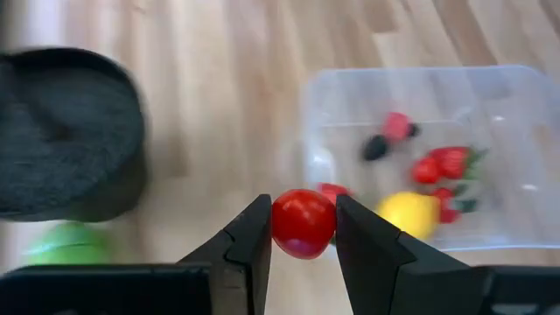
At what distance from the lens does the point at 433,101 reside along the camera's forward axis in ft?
0.963

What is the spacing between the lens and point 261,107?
282 mm

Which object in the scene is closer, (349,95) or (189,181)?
(189,181)

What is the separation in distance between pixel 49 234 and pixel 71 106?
0.100m

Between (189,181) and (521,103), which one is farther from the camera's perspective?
(521,103)

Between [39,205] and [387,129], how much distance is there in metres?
0.270

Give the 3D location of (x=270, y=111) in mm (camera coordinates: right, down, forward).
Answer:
(-11, -48, 281)

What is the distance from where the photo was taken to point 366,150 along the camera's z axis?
0.858ft

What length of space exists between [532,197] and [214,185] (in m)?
0.302

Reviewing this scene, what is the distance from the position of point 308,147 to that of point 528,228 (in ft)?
0.711

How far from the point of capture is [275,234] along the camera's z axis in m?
0.101

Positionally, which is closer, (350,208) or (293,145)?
(350,208)

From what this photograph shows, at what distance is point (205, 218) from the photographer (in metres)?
0.248

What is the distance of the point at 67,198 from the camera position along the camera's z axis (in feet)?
0.568

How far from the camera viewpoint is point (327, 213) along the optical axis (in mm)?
99

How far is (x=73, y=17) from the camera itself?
0.993 feet

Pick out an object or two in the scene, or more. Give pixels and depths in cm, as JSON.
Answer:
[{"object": "dark pot", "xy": [66, 131], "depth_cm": 18.4}, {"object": "small red tomato", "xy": [303, 222], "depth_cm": 9.6}]

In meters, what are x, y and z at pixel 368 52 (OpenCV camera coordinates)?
(0.094, -0.118, 0.307)
